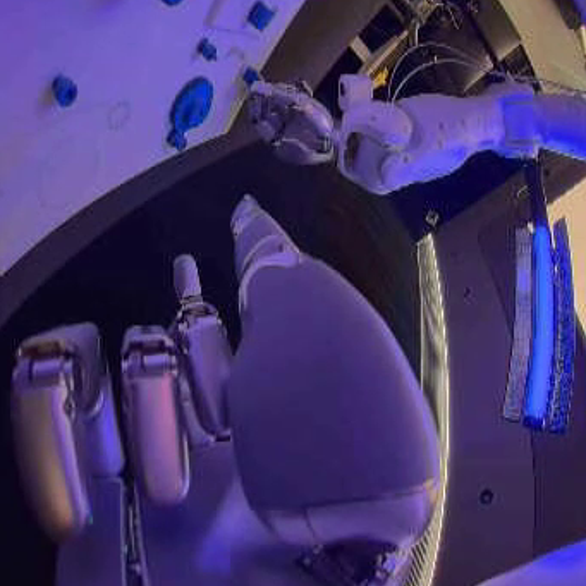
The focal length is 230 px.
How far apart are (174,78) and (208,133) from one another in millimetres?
158

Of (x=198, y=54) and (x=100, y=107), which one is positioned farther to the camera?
(x=198, y=54)

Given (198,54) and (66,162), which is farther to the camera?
(198,54)

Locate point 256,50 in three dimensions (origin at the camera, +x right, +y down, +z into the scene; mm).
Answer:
(-38, -270, 254)

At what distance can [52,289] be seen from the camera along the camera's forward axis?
19.2 centimetres

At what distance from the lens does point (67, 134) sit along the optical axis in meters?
0.11

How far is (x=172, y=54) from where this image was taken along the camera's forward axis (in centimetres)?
15.1

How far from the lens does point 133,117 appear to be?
0.17 meters

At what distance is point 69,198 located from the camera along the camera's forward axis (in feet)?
0.49

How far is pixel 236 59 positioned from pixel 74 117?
0.21 metres

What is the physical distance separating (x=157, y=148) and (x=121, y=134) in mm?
76

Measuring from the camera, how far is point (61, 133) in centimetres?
10.0

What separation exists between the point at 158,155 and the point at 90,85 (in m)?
0.16

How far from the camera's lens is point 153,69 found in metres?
0.14

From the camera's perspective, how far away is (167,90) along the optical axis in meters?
0.18

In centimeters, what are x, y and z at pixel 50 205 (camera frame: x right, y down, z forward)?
(-21.6, -6.9, 12.9)
